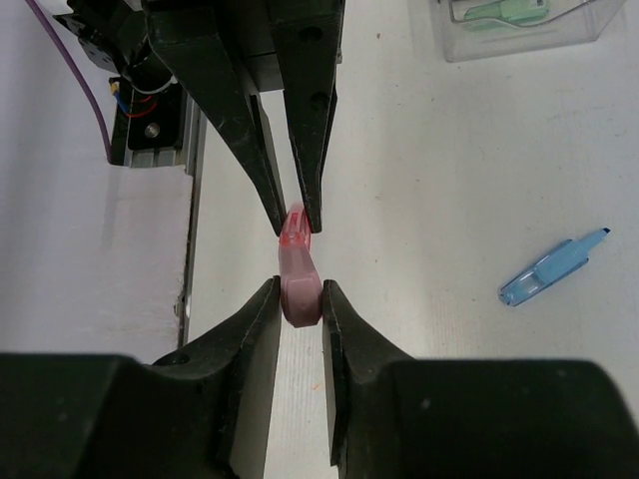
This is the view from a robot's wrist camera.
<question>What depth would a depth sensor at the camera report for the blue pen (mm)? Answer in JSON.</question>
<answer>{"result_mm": 353}</answer>
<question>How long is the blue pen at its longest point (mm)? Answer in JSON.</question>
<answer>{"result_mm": 118}</answer>
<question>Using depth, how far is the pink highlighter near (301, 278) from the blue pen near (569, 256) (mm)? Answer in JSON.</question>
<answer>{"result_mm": 323}</answer>
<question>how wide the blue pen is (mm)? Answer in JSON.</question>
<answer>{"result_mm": 25}</answer>
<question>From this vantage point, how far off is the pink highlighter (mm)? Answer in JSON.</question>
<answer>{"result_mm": 131}</answer>
